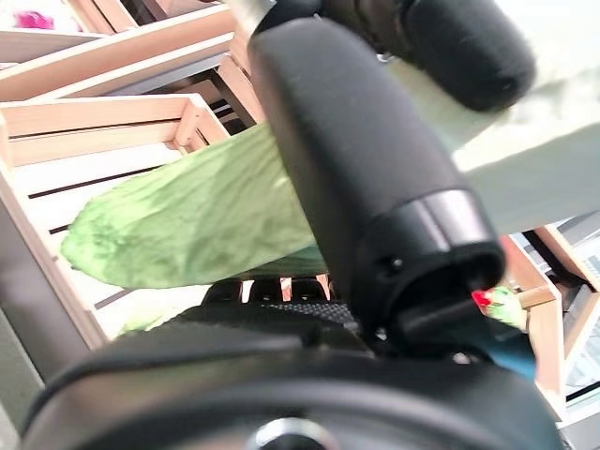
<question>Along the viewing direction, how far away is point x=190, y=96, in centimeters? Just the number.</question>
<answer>54.4</answer>
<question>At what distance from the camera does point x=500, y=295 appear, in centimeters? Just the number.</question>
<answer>50.2</answer>
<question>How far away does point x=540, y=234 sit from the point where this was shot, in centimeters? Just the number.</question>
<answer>57.3</answer>
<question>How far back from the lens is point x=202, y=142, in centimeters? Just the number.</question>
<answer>54.0</answer>
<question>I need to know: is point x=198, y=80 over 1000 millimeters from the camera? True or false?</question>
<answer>False.</answer>
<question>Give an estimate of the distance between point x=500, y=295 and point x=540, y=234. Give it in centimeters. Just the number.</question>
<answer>18.3</answer>
